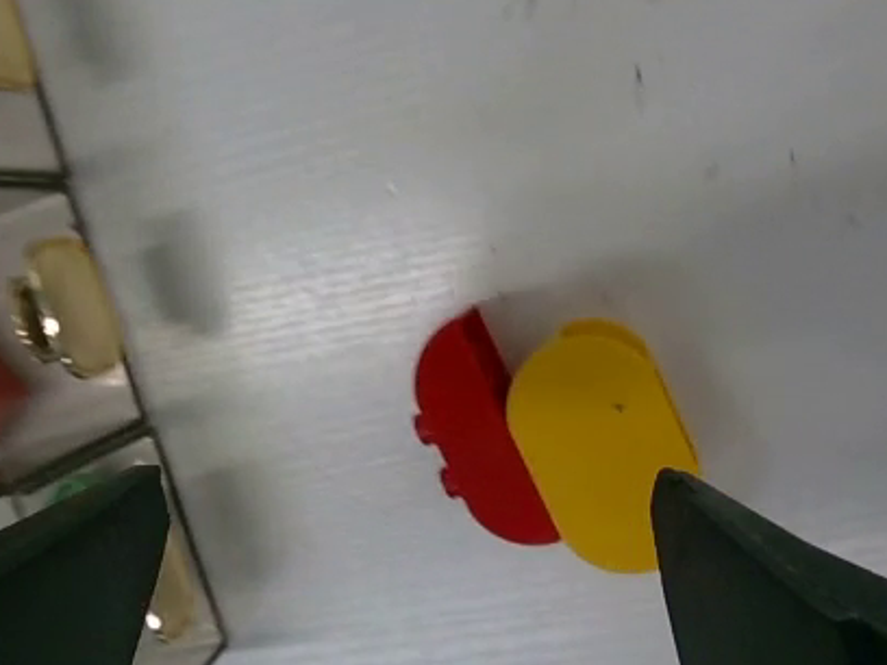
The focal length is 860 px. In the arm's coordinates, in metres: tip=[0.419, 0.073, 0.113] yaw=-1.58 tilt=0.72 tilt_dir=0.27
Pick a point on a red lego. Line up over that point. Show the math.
Red lego: pixel (459, 374)
Where the gripper would land: (482, 405)
Gap right in the picture ≈ -0.006 m
Gap up in the picture ≈ 0.008 m
Picture right, in the arm's axes = (cos(yaw), sin(yaw)) = (cos(-1.58), sin(-1.58)) = (-0.009, -1.000)
Picture up, in the arm's axes = (-sin(yaw), cos(yaw)) = (1.000, -0.009)
Move = gap right × picture right + gap up × picture up = -0.006 × (-0.009, -1.000) + 0.008 × (1.000, -0.009) = (0.008, 0.006) m
Goal = tip + move = (0.419, 0.073) + (0.008, 0.006) = (0.427, 0.079) m
Distance to move = √(0.008² + 0.006²) = 0.010 m
Lined up already (within 0.02 m)? 0.010 < 0.02, so yes
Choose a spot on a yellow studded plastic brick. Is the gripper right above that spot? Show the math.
Yellow studded plastic brick: pixel (590, 413)
Where the gripper would land: (482, 405)
Gap right in the picture ≈ 0.027 m
Gap up in the picture ≈ 0.000 m
Picture right, in the arm's axes = (cos(yaw), sin(yaw)) = (cos(-1.58), sin(-1.58)) = (-0.009, -1.000)
Picture up, in the arm's axes = (-sin(yaw), cos(yaw)) = (1.000, -0.009)
Move = gap right × picture right + gap up × picture up = 0.027 × (-0.009, -1.000) + 0.000 × (1.000, -0.009) = (0.000, -0.027) m
Goal = tip + move = (0.419, 0.073) + (0.000, -0.027) = (0.419, 0.046) m
Distance to move = √(0.000² + (-0.027)²) = 0.027 m
Lined up (within 0.02 m)? 0.027 ≥ 0.02, so no
